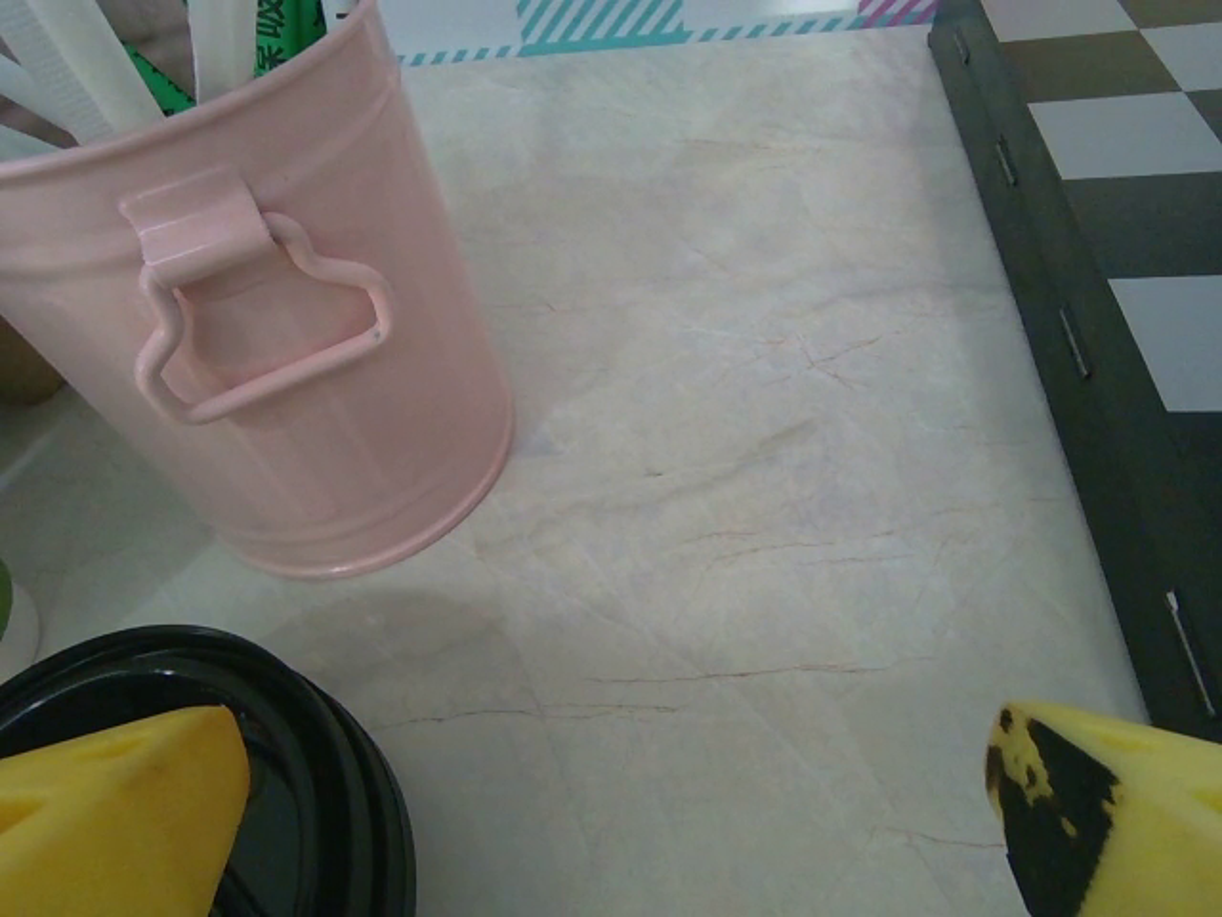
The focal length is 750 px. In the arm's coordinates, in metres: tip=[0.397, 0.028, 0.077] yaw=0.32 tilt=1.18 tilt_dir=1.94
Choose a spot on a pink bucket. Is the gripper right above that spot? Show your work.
Pink bucket: pixel (235, 272)
Spot straight below the gripper: (651, 869)
Gap right in the image ≈ -0.060 m
Gap up in the image ≈ 0.070 m
Image right, in the arm's axes = (cos(yaw), sin(yaw)) = (cos(0.32), sin(0.32)) = (0.949, 0.315)
Image up, in the arm's axes = (-sin(yaw), cos(yaw)) = (-0.315, 0.949)
Move = gap right * image right + gap up * image up = -0.060 * (0.949, 0.315) + 0.070 * (-0.315, 0.949) = (-0.079, 0.048) m
Target = tip + move = (0.397, 0.028) + (-0.079, 0.048) = (0.318, 0.076) m
Length of the move = sqrt((-0.079)^2 + 0.048^2) = 0.092 m
Lined up (within 0.02 m)? 0.092 >= 0.02, so no
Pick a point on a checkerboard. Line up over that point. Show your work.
Checkerboard: pixel (1117, 77)
Spot straight below the gripper: (651, 869)
Gap right in the image ≈ 0.148 m
Gap up in the image ≈ 0.191 m
Image right, in the arm's axes = (cos(yaw), sin(yaw)) = (cos(0.32), sin(0.32)) = (0.949, 0.315)
Image up, in the arm's axes = (-sin(yaw), cos(yaw)) = (-0.315, 0.949)
Move = gap right * image right + gap up * image up = 0.148 * (0.949, 0.315) + 0.191 * (-0.315, 0.949) = (0.080, 0.228) m
Target = tip + move = (0.397, 0.028) + (0.080, 0.228) = (0.477, 0.256) m
Length of the move = sqrt(0.080^2 + 0.228^2) = 0.242 m
Lined up to begin with (within 0.02 m)? 0.242 >= 0.02, so no
